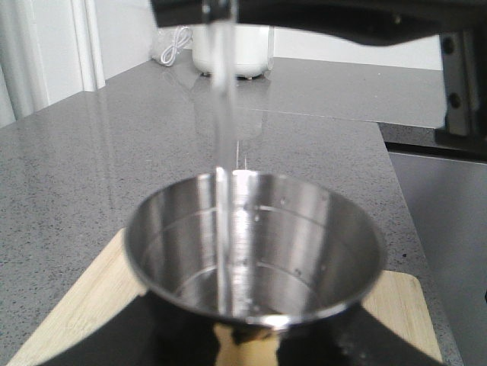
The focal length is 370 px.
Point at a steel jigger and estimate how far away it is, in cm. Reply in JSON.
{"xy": [254, 252], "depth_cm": 14.5}
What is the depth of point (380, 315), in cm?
29.0
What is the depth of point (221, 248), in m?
0.130
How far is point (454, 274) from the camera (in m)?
0.824
